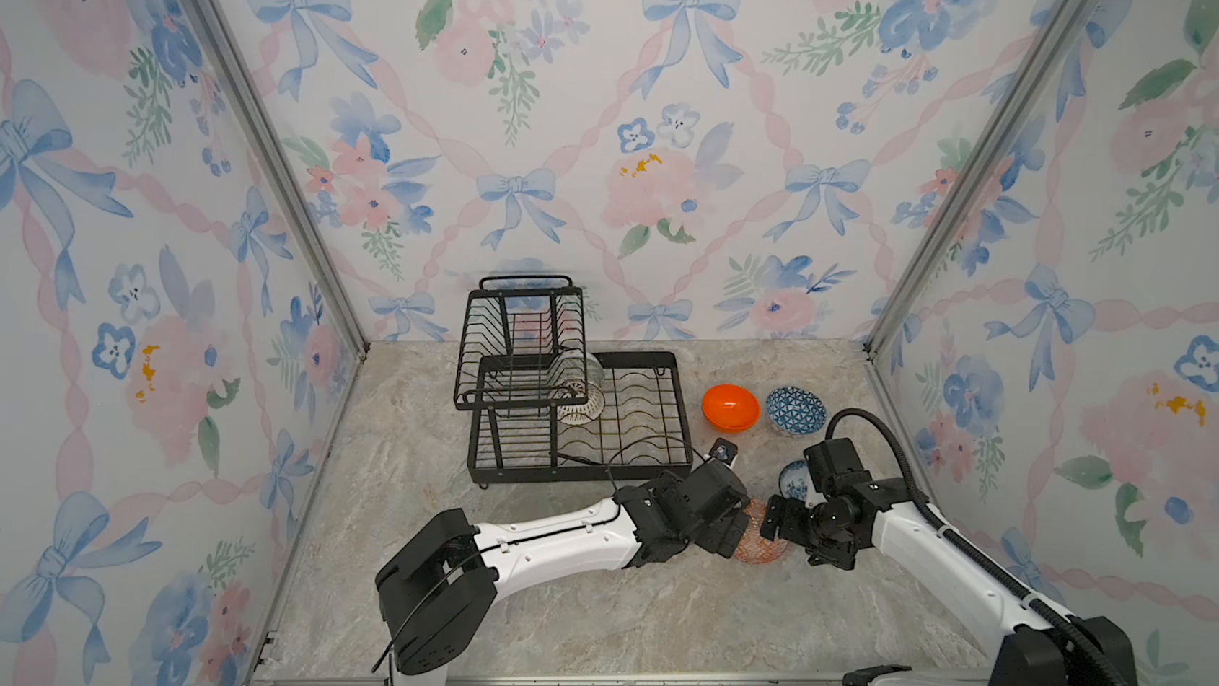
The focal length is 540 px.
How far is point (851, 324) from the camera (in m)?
1.221
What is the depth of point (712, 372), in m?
1.178
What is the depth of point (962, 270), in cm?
97.9
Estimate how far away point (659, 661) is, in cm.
81.6
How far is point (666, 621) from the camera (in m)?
0.853
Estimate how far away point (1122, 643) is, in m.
0.420
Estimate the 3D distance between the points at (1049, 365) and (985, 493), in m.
0.248
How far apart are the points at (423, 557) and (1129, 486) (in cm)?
84.4
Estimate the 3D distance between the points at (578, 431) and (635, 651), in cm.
41.7
